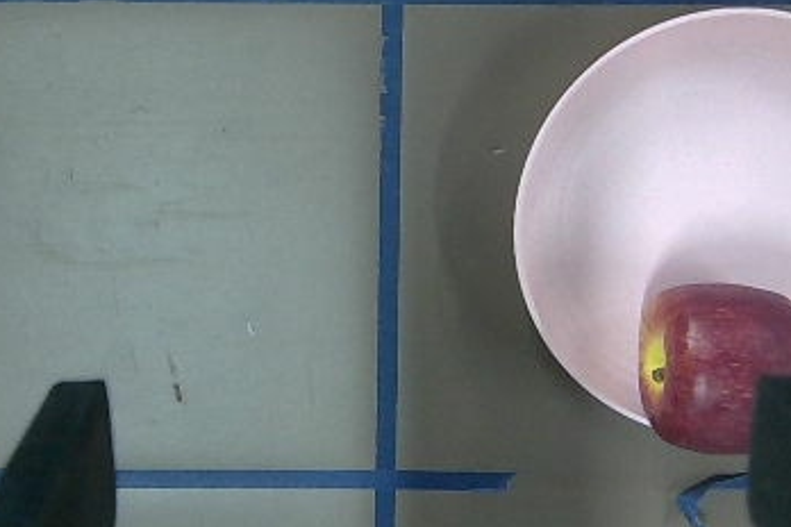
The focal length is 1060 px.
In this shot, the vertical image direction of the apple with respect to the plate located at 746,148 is down.
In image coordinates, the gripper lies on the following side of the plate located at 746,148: left.
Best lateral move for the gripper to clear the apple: left.
